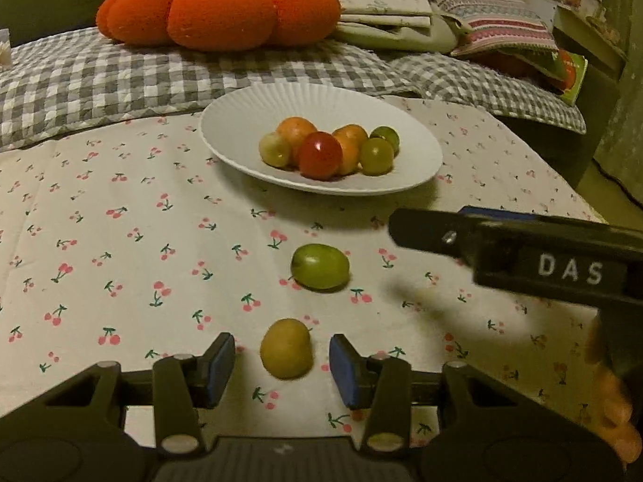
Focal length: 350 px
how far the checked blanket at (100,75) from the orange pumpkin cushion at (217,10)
6.1 inches.
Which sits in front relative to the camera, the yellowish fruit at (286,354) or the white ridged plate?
The yellowish fruit.
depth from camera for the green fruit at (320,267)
7.8 inches.
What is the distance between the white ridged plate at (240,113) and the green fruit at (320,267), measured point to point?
7.6 inches.
